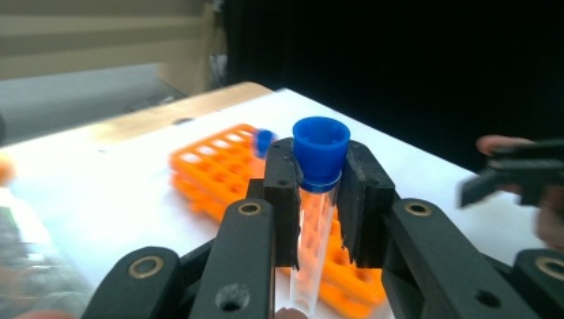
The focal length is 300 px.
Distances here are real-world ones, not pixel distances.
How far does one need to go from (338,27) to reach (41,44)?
120.8 centimetres

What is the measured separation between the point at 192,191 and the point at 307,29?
1152 mm

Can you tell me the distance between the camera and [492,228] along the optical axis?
1.240 feet

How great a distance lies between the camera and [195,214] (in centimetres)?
31.3

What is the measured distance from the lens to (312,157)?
96mm

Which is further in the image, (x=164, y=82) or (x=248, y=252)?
(x=164, y=82)

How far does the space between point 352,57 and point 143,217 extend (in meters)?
1.08

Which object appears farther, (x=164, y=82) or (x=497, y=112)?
(x=164, y=82)

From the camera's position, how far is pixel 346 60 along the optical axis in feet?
3.92

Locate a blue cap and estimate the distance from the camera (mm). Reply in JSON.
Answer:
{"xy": [320, 152], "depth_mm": 94}

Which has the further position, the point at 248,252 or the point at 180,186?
the point at 180,186

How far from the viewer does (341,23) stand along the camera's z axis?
3.811 feet

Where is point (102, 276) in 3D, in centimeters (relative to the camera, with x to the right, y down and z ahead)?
(-14.7, 9.6, 24.3)

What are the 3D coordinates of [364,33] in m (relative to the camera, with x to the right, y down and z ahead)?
(0.311, -0.476, 1.109)

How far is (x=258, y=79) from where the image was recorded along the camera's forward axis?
1531 mm

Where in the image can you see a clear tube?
[312,241]

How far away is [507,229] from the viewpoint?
37.9 cm

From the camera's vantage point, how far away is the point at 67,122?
5.189 ft

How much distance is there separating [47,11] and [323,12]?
109.5 cm
